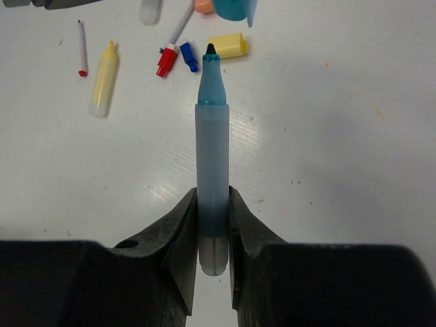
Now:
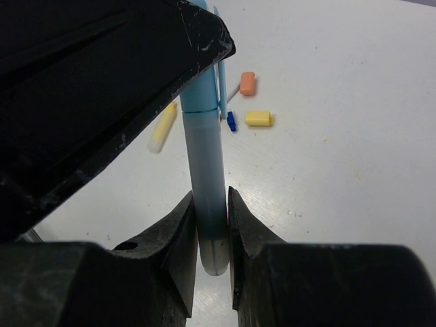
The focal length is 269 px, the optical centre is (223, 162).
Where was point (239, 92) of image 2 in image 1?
[196, 12]
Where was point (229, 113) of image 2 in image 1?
[186, 45]
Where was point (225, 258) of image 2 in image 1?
on the gripper
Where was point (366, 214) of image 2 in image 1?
[393, 170]
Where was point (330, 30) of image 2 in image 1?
out of view
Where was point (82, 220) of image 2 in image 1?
[36, 215]
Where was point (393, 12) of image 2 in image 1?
out of view
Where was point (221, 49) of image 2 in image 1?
moved
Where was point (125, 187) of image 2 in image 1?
[75, 168]
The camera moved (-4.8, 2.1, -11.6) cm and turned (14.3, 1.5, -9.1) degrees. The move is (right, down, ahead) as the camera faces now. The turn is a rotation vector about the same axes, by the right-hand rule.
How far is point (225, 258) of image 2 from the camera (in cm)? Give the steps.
In image 1: it moves with the camera, so can't triangulate
Estimated depth ≈ 3.2 cm
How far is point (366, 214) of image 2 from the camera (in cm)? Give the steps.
In image 1: (393, 170)
Lens distortion: small
Without the rotation = (393, 170) rotated by (-14.3, -1.5, 9.1) degrees = (383, 266)
Disparity in y = 266 − 214 = 52 px
Pixels from centre = 266 − 162 = 104 px
Depth = (focal length × move down − pixels from centre × move ahead) ÷ disparity = (269 × 2.1 − 104 × (-11.6)) ÷ 52 = (564.9 − (-1206.4)) ÷ 52 = 1771.3 ÷ 52 = 34.1 cm
